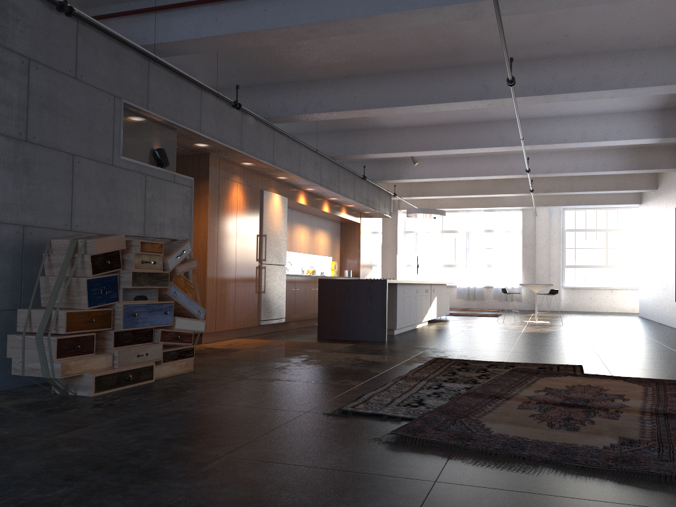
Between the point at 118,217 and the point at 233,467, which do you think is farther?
the point at 118,217

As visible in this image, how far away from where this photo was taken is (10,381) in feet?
15.5

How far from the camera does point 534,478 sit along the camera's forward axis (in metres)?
2.71

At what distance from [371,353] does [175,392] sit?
323cm

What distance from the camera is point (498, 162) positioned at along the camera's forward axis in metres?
13.7

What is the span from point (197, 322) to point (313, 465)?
134 inches

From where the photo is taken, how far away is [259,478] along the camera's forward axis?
2.66 metres

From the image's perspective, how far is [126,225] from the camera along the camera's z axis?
5992mm

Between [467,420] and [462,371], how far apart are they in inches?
87.4

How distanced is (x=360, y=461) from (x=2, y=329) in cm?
336

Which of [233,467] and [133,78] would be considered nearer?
[233,467]

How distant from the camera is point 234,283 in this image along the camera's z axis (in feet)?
29.5

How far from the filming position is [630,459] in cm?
296

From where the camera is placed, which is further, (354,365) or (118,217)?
(354,365)

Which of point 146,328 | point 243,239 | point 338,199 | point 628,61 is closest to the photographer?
point 146,328

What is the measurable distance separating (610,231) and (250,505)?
21065 mm

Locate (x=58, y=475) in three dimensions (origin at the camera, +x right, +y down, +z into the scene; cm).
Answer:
(-139, 95, 266)

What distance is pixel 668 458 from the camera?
2985 mm

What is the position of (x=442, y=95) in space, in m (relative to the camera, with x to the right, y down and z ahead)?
(1.13, -2.43, 8.30)

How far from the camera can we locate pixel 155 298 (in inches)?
211

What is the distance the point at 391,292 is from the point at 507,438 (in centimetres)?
689

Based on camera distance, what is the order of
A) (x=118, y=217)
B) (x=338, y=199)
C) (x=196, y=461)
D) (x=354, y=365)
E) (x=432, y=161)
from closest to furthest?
(x=196, y=461), (x=118, y=217), (x=354, y=365), (x=338, y=199), (x=432, y=161)

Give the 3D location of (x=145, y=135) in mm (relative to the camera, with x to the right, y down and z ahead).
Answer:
(-2391, -1443, 6427)
